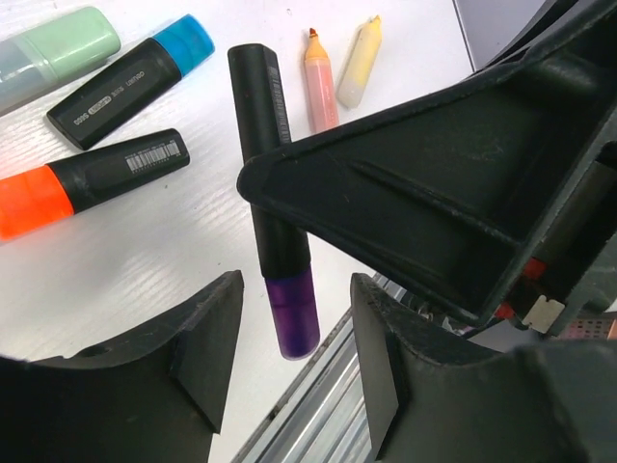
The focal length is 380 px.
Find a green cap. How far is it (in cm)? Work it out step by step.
Location: (73, 42)
Edges: (32, 60), (112, 27)
Apparent size = sqrt((112 - 32)**2 + (60 - 27)**2) = 87 px
True size ~ 4.2 cm
Distance = focal length * true size / apparent size = 380 * 4.2 / 87 = 18.3 cm
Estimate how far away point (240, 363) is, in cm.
26.8
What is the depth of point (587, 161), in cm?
8.3
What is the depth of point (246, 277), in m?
0.27
